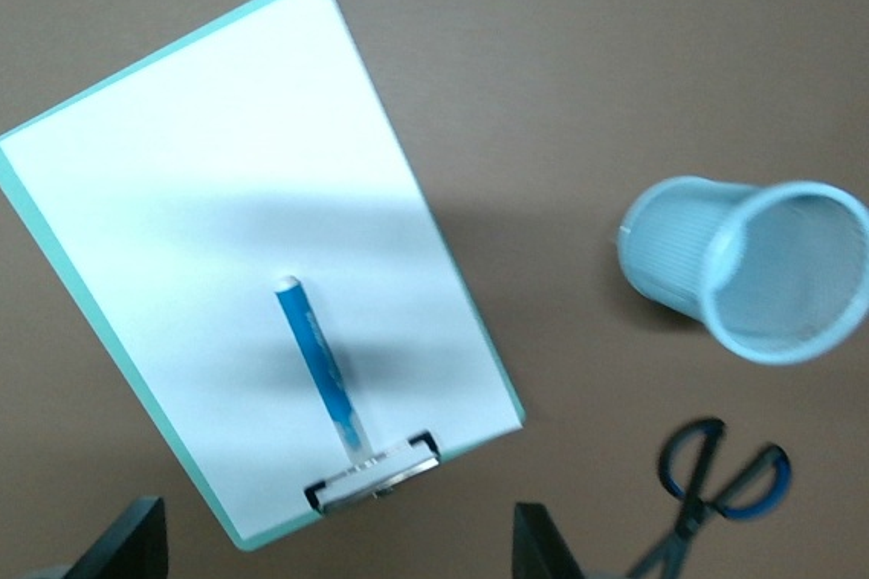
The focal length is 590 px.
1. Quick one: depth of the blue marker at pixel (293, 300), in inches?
14.2 inches
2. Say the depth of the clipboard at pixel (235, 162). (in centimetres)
35.1 centimetres
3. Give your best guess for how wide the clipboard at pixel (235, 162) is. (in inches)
8.7 inches
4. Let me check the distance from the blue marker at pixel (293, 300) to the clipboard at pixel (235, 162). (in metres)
0.089 metres
